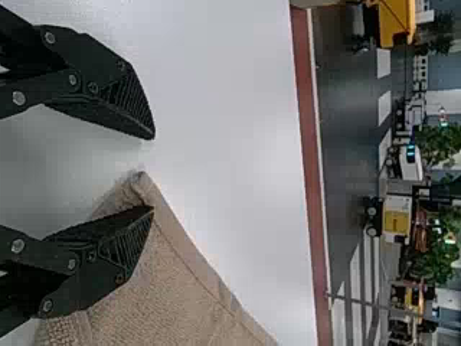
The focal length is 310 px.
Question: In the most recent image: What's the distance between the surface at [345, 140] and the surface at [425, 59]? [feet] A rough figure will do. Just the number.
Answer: 35

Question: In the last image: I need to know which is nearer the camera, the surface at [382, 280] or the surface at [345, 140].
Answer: surface at [345, 140]

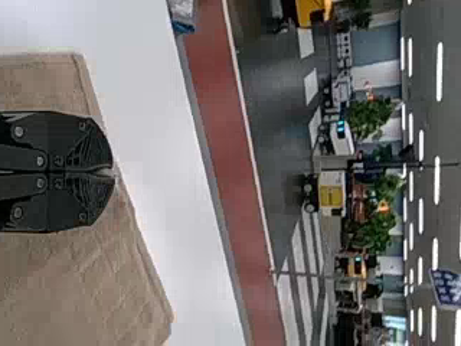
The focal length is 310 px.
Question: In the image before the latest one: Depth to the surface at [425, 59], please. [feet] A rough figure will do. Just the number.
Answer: 38

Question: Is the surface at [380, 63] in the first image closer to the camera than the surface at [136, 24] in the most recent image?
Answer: no

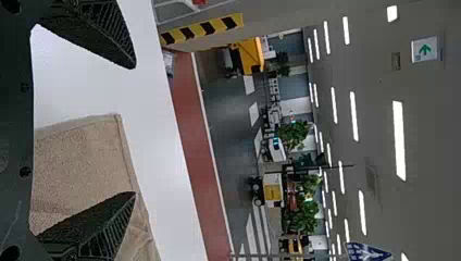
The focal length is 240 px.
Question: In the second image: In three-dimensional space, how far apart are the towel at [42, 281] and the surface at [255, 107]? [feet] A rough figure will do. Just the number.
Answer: 11

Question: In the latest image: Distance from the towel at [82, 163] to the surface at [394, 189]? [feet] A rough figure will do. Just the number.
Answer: 17

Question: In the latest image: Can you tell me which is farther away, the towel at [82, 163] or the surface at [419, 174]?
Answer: surface at [419, 174]

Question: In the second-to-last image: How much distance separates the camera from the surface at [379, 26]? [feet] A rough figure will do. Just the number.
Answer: 40

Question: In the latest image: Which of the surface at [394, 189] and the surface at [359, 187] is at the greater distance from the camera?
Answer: surface at [359, 187]

